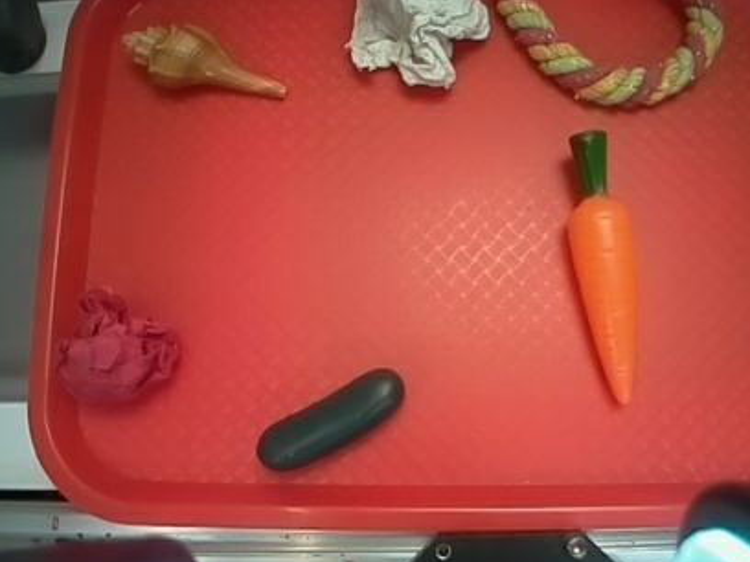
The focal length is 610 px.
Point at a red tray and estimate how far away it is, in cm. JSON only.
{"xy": [451, 496], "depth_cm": 28.7}
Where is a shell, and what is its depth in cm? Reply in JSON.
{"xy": [201, 61], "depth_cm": 30.3}
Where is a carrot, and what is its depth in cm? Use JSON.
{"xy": [605, 274], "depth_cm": 29.0}
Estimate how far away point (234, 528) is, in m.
0.282
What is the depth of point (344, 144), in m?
0.313
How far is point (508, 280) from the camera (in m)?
0.305
